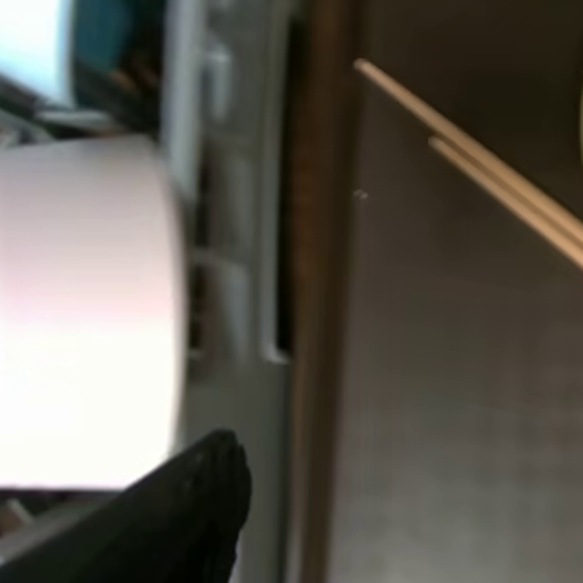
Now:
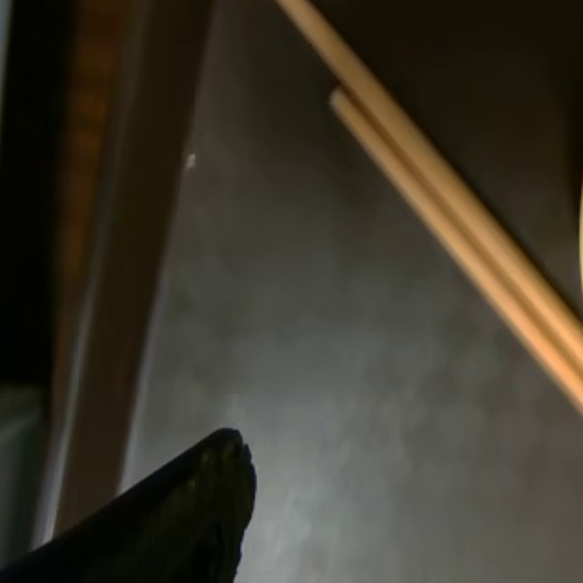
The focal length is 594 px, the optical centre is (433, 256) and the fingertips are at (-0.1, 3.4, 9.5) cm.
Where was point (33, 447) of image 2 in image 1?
[289, 387]
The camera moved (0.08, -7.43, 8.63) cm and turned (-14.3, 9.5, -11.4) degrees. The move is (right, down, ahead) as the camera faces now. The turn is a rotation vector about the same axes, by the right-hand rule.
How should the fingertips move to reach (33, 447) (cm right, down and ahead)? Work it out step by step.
Same point in image 1: (289, 387)
Lens distortion: small
Without the rotation = (289, 387) rotated by (14.3, -9.5, 11.4) degrees = (174, 198)
Parallax in y = 198 - 447 = -249 px
Pixels from centre = 198 - 256 = -58 px
Depth = (focal length · move down - pixels from centre · move ahead) / parallax = (594 · (-7.43) - (-58) · 8.63) / (-249) = (-4413.42 - (-500.54)) / (-249) = -3912.88 / (-249) = 15.7 cm
Right of the camera = (x - centre x) · depth / focal length = (33 - 433) · 15.7 / 594 = -10.6 cm
Down from the camera = (y - centre y) · depth / focal length = (447 - 256) · 15.7 / 594 = 5.0 cm
Offset = (right, down, depth) - fingertips = (-10.6, 5.0, 15.7) - (-0.1, 3.4, 9.5) = (-10.5, 1.6, 6.2) cm
Is that point where the fingertips would close? no
